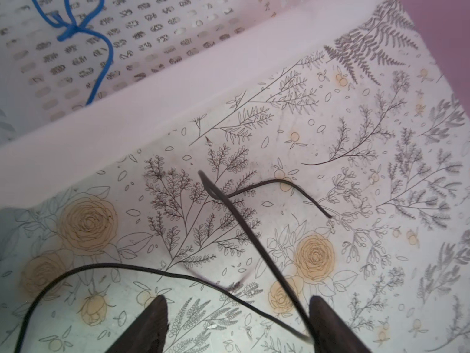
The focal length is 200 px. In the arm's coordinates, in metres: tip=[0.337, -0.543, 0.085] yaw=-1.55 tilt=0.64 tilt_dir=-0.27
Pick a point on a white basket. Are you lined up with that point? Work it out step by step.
White basket: pixel (146, 104)
Spot straight below the gripper: (219, 272)
Error right in the picture ≈ -0.036 m
Error up in the picture ≈ 0.070 m
Picture right, in the arm's axes = (cos(yaw), sin(yaw)) = (cos(-1.55), sin(-1.55)) = (0.021, -1.000)
Picture up, in the arm's axes = (-sin(yaw), cos(yaw)) = (1.000, 0.021)
Move = error right × picture right + error up × picture up = -0.036 × (0.021, -1.000) + 0.070 × (1.000, 0.021) = (0.069, 0.037) m
Target = tip + move = (0.337, -0.543) + (0.069, 0.037) = (0.406, -0.506) m
Distance to move = √(0.069² + 0.037²) = 0.078 m
Lined up (within 0.02 m)? 0.078 ≥ 0.02, so no
